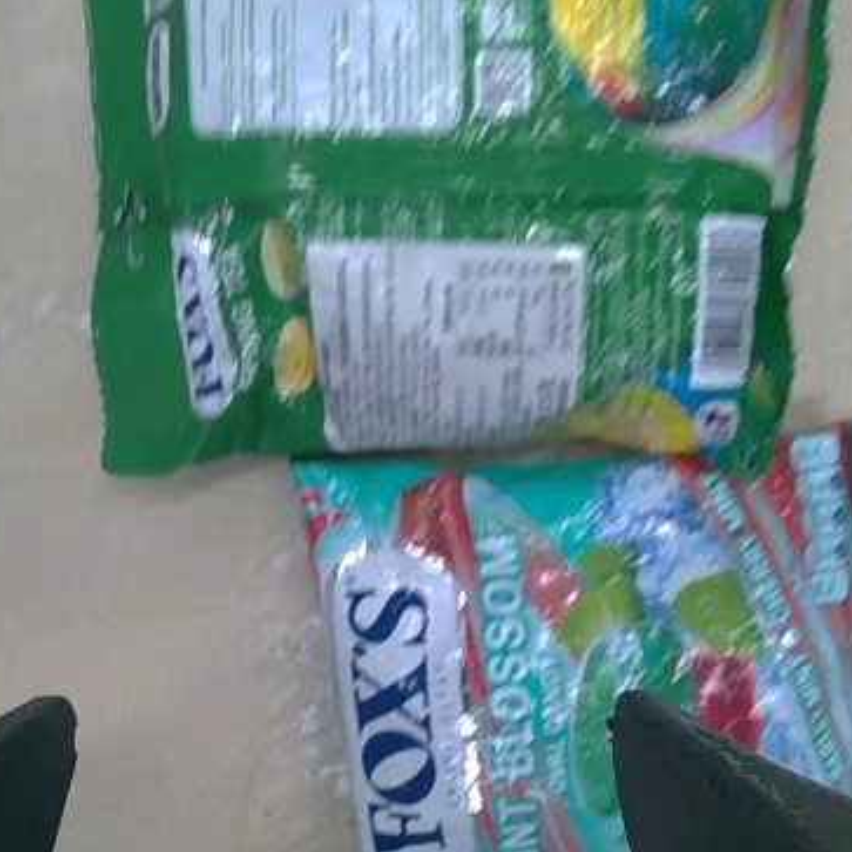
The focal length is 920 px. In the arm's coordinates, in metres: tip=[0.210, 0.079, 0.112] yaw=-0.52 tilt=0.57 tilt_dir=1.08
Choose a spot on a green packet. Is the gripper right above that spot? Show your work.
Green packet: pixel (648, 97)
Where the gripper would land: (361, 583)
Gap right in the picture ≈ 0.061 m
Gap up in the picture ≈ 0.107 m
Picture right, in the arm's axes = (cos(yaw), sin(yaw)) = (cos(-0.52), sin(-0.52)) = (0.868, -0.497)
Picture up, in the arm's axes = (-sin(yaw), cos(yaw)) = (0.497, 0.868)
Move = gap right · picture right + gap up · picture up = 0.061 · (0.868, -0.497) + 0.107 · (0.497, 0.868) = (0.106, 0.063) m
Goal = tip + move = (0.210, 0.079) + (0.106, 0.063) = (0.316, 0.142) m
Distance to move = √(0.106² + 0.063²) = 0.123 m
Lined up (within 0.02 m)? 0.123 ≥ 0.02, so no
